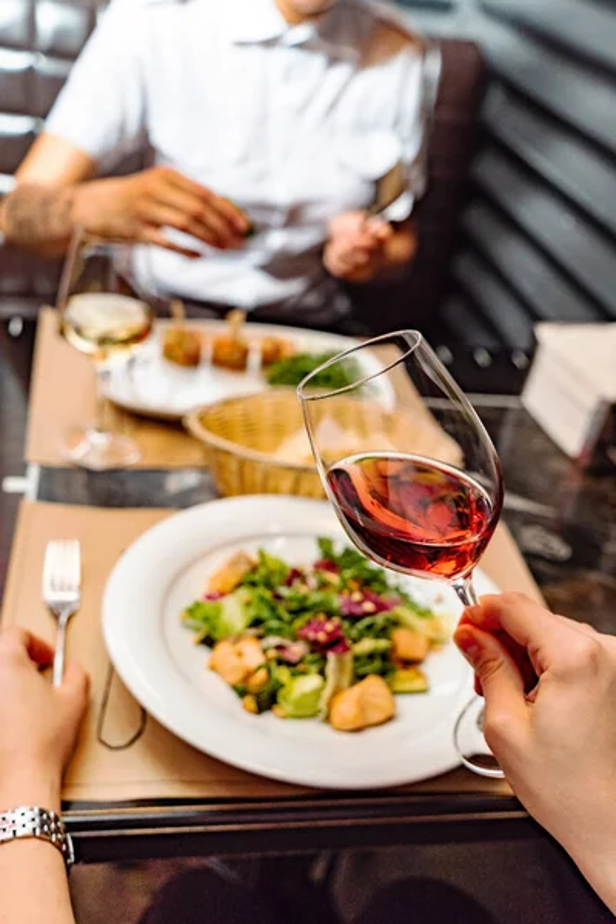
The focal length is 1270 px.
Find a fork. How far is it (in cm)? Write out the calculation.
Location: (62, 593)
Edges: (59, 686), (63, 542)
Size in the image = sqrt((63 - 59)^2 + (686 - 542)^2) = 144 px
Real size: about 9.8 cm
Distance = focal length * real size / size in the image = 1270 * 9.8 / 144 = 86.4 cm
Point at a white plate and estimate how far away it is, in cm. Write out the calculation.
Location: (214, 703)
Edges: (119, 561), (451, 767)
Size in the image = sqrt((451 - 119)^2 + (767 - 561)^2) = 391 px
Real size: about 24.8 cm
Distance = focal length * real size / size in the image = 1270 * 24.8 / 391 = 80.6 cm
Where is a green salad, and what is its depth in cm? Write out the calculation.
Location: (314, 635)
Edges: (182, 613), (425, 656)
Size in the image = sqrt((425 - 182)^2 + (656 - 613)^2) = 247 px
Real size: about 16.3 cm
Distance = focal length * real size / size in the image = 1270 * 16.3 / 247 = 83.8 cm
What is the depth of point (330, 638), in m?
0.830
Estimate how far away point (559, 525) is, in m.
1.100
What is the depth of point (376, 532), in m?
0.716
